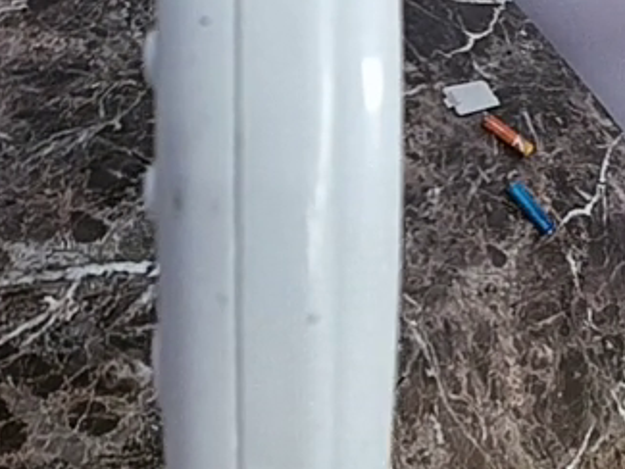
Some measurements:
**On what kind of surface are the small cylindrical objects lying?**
A dark, marble-patterned surface

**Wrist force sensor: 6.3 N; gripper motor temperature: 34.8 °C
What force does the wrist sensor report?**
6.3 N

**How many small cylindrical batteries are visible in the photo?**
Two

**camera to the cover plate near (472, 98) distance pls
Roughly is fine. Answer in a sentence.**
It's 47 centimetres away.

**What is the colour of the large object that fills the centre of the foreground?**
White

